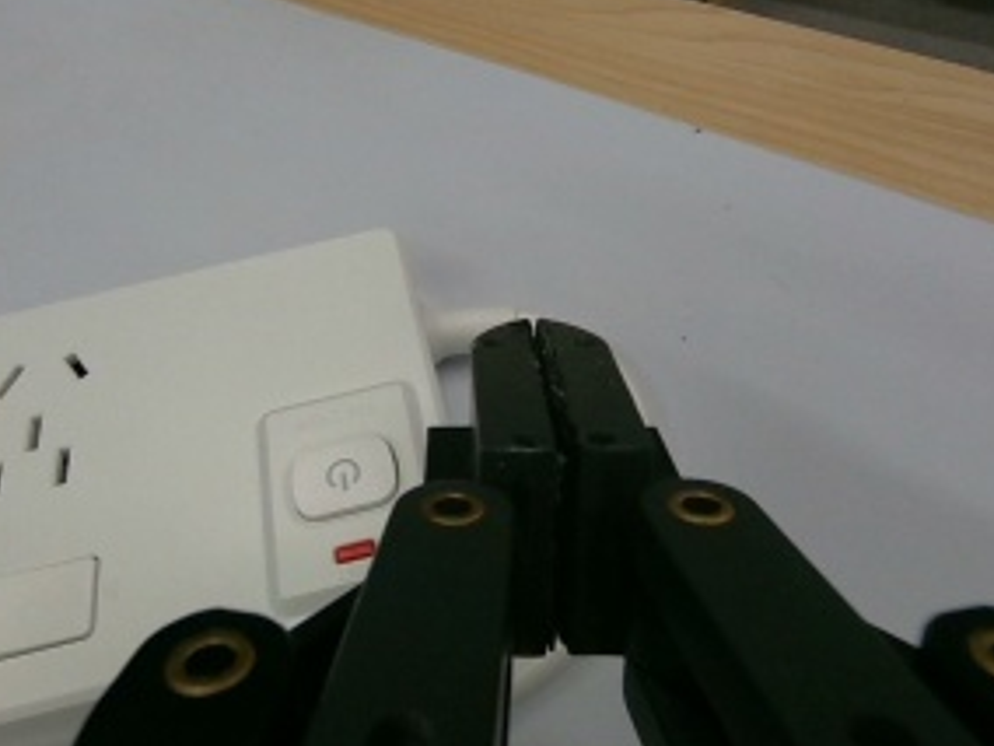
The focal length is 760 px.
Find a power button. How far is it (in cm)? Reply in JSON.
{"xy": [341, 481], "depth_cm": 13.1}
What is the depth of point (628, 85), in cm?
26.5
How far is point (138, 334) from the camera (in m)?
0.157
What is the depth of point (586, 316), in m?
0.180
